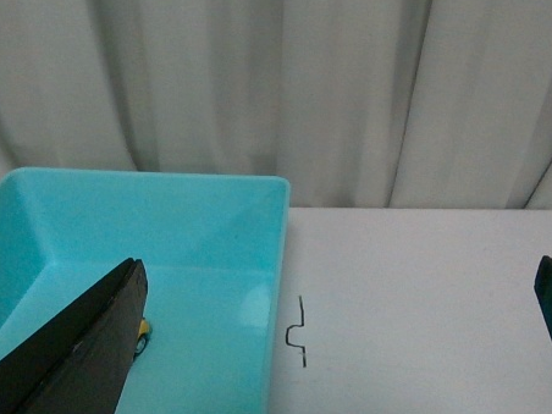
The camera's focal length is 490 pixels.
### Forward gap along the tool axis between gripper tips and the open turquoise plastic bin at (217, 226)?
10.6in

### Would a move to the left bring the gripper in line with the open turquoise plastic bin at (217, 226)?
yes

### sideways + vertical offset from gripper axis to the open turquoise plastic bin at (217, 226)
left 2.8in, down 7.9in

